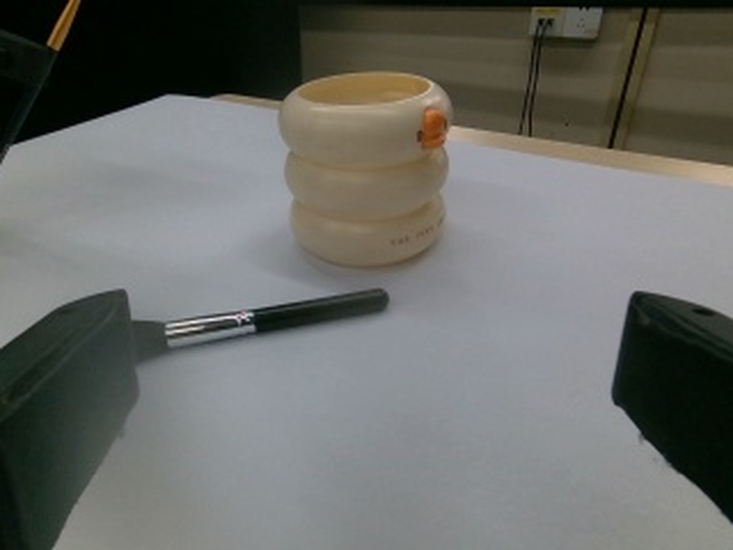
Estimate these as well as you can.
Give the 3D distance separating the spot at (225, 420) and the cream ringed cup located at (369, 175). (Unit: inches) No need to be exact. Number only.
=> 6
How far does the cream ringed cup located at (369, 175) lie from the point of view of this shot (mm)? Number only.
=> 279
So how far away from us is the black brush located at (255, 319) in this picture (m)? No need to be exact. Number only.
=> 0.26
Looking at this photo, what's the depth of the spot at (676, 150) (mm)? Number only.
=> 1407
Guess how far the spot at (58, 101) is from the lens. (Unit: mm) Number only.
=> 852
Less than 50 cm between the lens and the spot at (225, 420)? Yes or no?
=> Yes.
